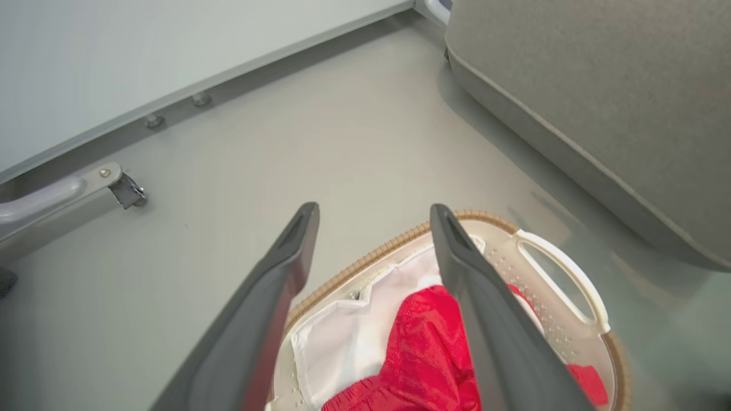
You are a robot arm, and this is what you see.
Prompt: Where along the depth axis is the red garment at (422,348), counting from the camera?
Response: 10.7 inches

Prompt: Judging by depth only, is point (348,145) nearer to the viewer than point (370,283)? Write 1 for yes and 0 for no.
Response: 0

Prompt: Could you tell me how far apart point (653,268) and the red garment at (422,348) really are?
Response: 16.7 inches

